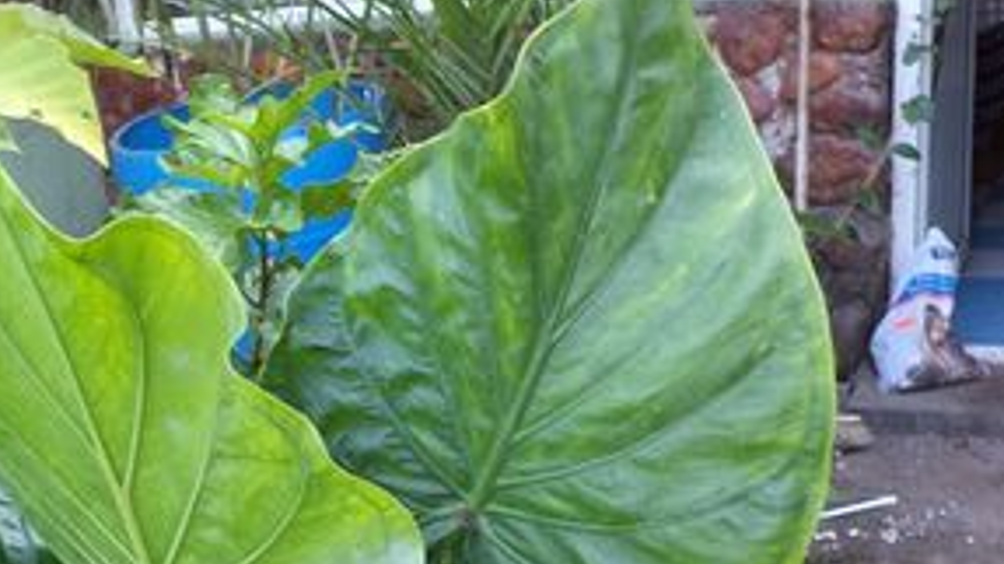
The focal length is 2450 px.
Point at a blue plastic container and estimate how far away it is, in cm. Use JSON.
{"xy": [306, 173], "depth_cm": 429.6}
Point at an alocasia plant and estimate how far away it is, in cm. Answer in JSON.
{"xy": [582, 359], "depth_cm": 229.1}
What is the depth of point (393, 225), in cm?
233.0
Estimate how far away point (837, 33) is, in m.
5.976
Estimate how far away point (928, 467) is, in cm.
560.8
